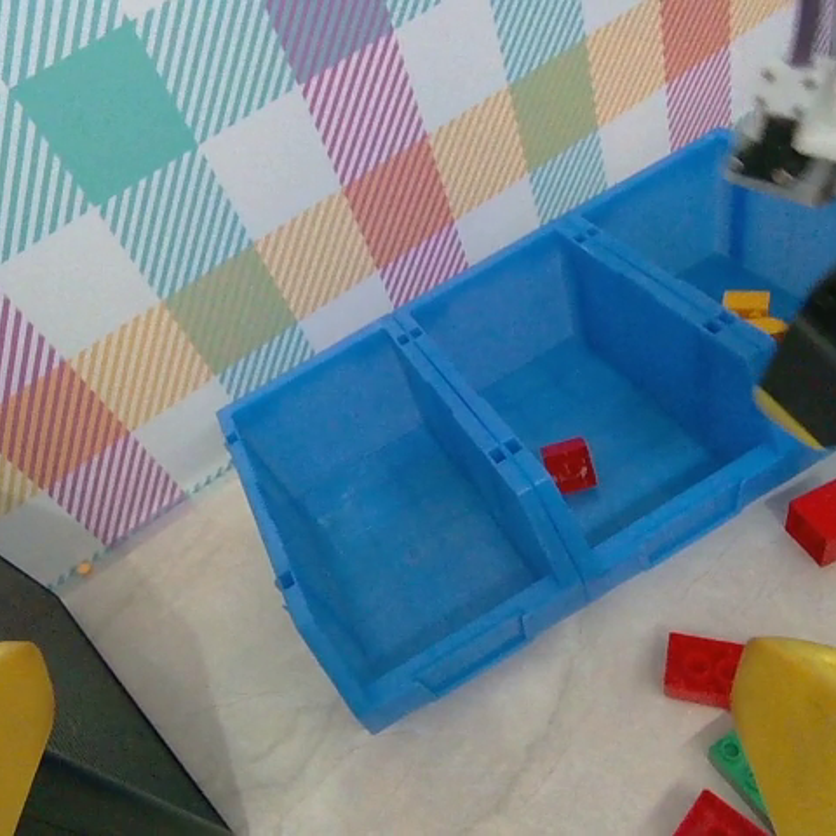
**Question:** Would nudging the camera rightward bring the black case at [108, 779] closer to the middle of the view?
**Answer:** no

**Question:** To drag the black case at [108, 779] toward the centre of the photo, which way should it be pulled, right or left?
**Answer:** right

